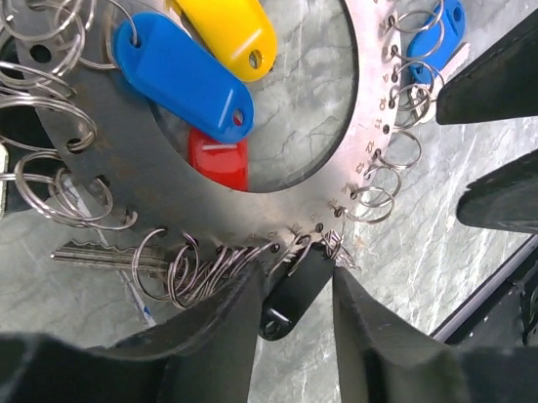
Q: Horizontally in the photo, is the path from the silver key located at (85,255) to the red tag located at (222,162) to the right or to the left?
A: Right.
Q: Given that the silver key located at (85,255) won't move, must the yellow tag located at (232,24) go left or right to reach it?
A: Left.
Q: which direction does the silver key located at (85,255) need to be dragged to reach the blue tag located at (168,68), right or left?
A: Right.
